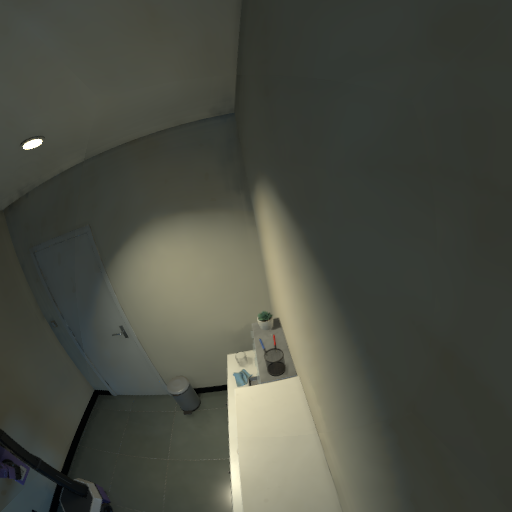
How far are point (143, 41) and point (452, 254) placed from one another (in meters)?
0.733

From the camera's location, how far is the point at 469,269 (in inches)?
2.86

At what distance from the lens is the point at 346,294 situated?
9.33 inches

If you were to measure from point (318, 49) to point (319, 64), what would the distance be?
1.5cm

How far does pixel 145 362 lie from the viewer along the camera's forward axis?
2.031 meters

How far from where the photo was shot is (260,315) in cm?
119.3

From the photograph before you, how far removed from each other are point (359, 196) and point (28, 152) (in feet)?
4.516

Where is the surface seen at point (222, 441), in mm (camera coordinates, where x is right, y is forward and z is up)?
(-312, 1647, -1726)

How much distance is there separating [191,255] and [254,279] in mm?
523

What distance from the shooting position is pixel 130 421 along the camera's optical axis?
185.3 cm

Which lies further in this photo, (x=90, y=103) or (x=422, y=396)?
(x=90, y=103)

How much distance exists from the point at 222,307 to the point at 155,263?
65.3 centimetres

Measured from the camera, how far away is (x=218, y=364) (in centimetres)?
210.3

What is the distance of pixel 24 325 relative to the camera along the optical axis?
4.623ft

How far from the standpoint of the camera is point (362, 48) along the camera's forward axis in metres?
0.093

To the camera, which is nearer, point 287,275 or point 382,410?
point 382,410

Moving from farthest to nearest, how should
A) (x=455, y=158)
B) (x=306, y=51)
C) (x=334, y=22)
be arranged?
(x=306, y=51) > (x=334, y=22) > (x=455, y=158)

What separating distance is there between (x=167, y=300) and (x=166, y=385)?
3.807 ft

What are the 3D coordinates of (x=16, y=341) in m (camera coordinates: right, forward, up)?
(-2.308, 1.241, -0.824)

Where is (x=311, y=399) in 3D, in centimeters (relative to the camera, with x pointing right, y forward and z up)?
(17.1, 60.3, -44.2)

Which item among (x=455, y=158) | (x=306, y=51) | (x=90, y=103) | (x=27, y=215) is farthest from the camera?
(x=27, y=215)

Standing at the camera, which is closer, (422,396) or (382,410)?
(422,396)

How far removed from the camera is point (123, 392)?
2199 millimetres
